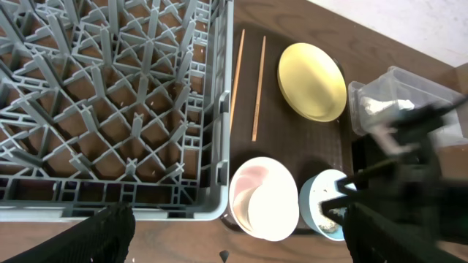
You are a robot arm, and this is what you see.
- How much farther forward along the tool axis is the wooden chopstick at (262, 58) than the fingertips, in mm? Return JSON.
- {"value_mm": 438}
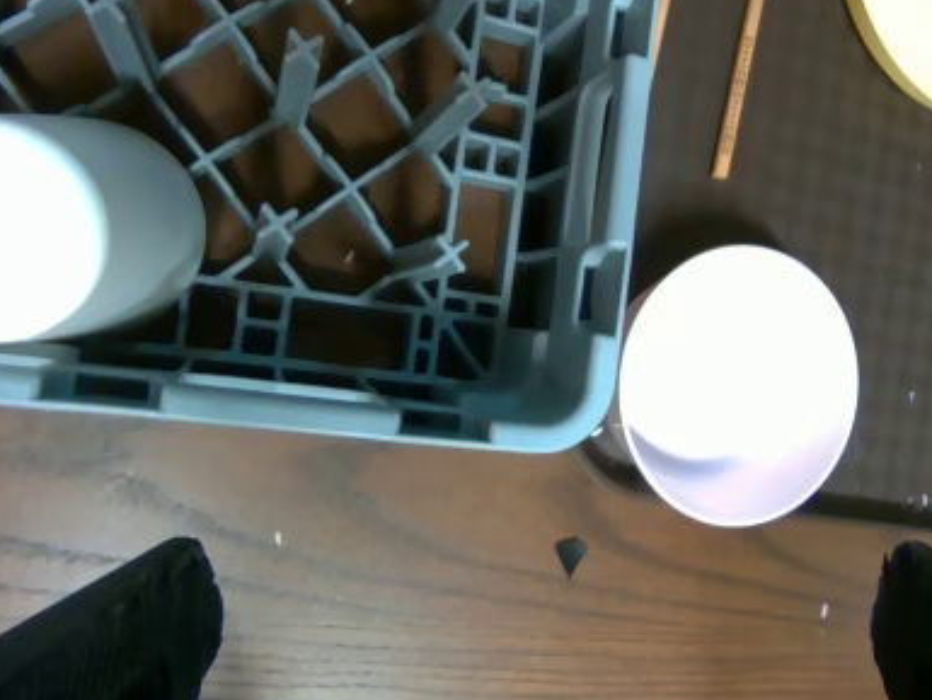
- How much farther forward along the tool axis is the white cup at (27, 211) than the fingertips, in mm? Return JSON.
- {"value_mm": 114}
